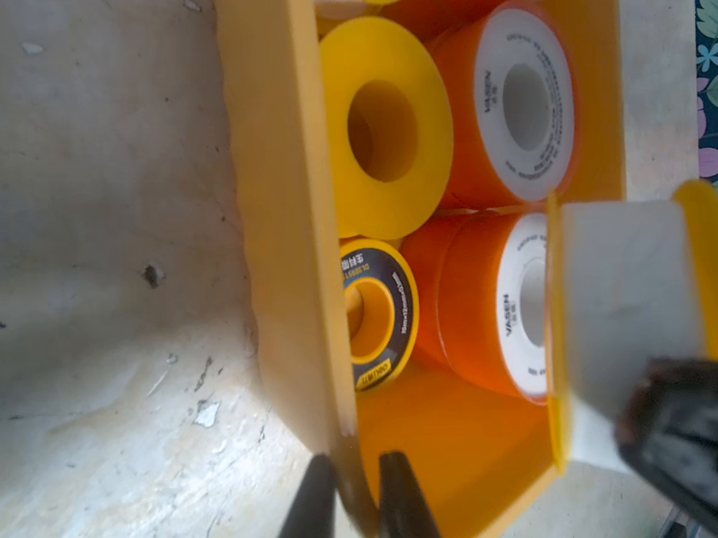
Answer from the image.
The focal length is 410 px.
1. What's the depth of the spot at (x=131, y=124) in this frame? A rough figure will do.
Somewhere near 12cm.
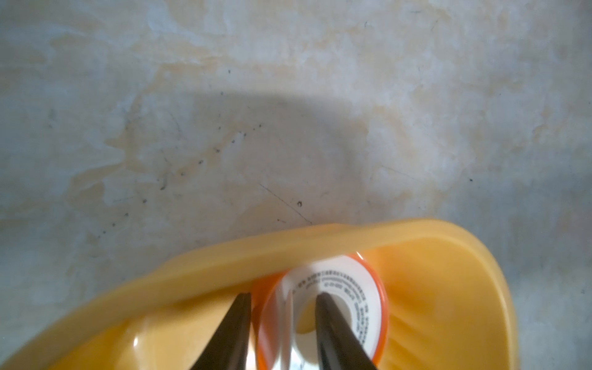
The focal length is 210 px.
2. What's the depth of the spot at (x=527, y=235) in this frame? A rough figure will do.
Somewhere near 19cm.
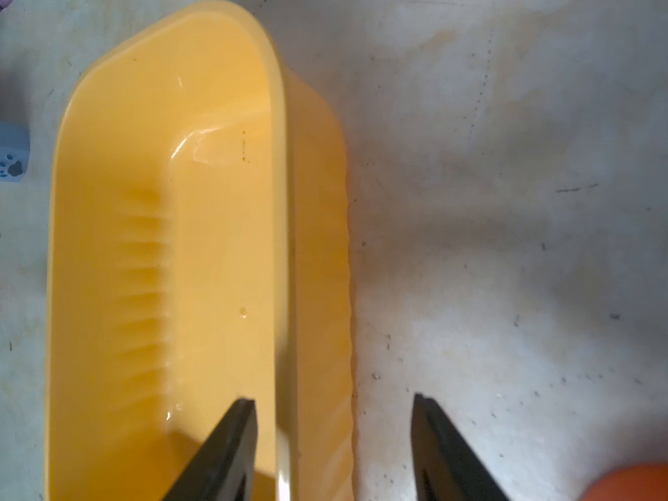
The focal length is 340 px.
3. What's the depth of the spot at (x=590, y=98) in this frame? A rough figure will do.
Somewhere near 12cm.
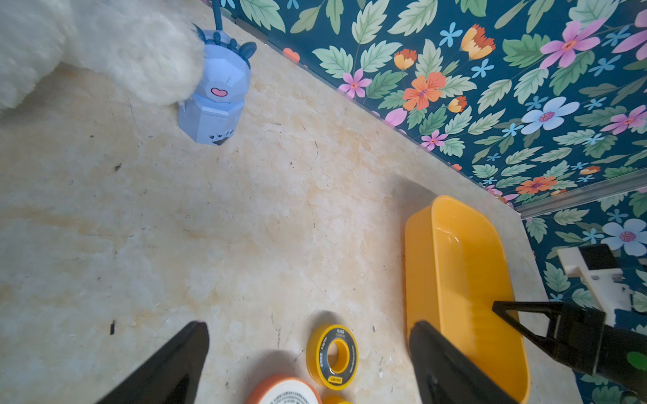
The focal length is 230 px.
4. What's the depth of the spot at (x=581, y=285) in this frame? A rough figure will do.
Somewhere near 63cm.
